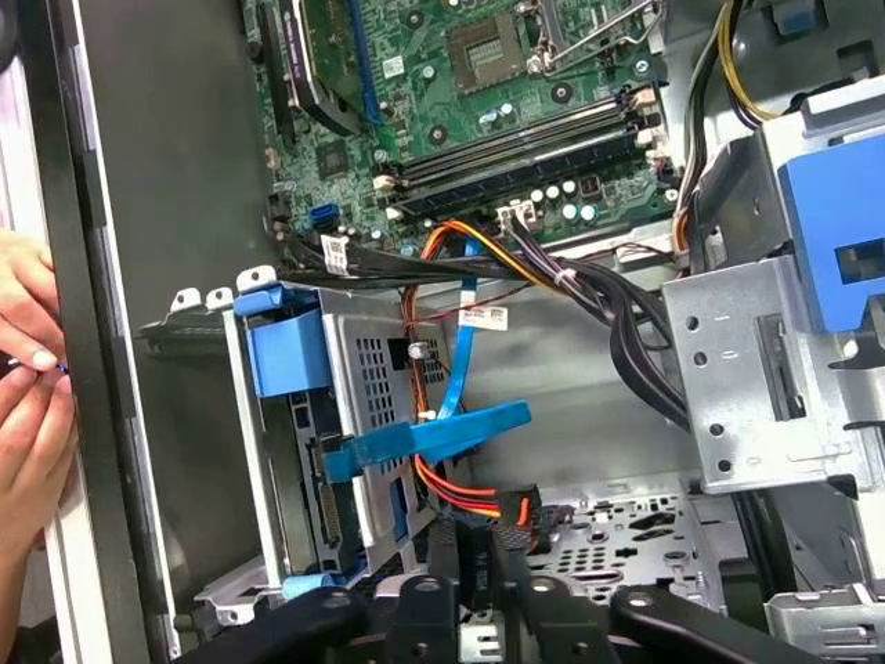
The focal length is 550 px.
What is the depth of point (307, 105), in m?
0.288
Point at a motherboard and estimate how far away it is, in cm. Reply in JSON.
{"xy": [412, 114], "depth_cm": 33.9}
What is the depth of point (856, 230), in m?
0.134
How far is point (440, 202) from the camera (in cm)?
31.2
